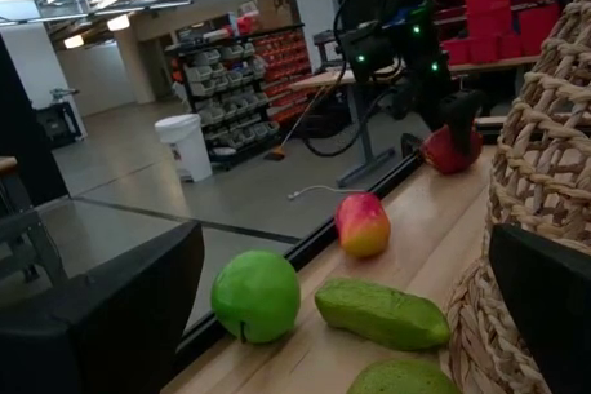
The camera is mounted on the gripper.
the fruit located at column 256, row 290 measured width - 8 cm.
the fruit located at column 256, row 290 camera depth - 37 cm.
